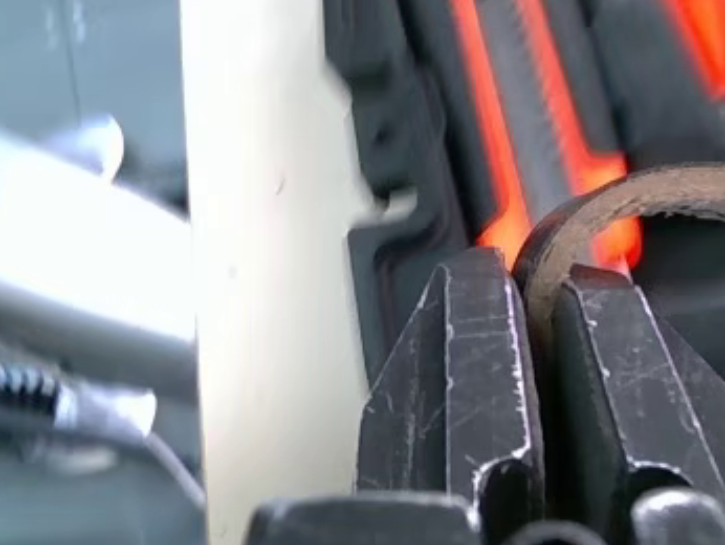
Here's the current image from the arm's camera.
Q: distance between pixel (x=269, y=263) and pixel (x=325, y=376) (centimeters)?
=> roughly 2.9 cm
From this vantage point, how far off is pixel (x=149, y=286) (centimeters)?
=> roughly 41.7 cm
Is pixel (x=9, y=208) more than 20 cm from where the picture was taken? Write 1 for yes and 0 for no.
=> 1
Who's farther from the camera here, pixel (x=269, y=263) or pixel (x=497, y=219)?
=> pixel (x=269, y=263)
camera to pixel (x=198, y=179) distance pls
[centimeters]
=> roughly 19.4 cm
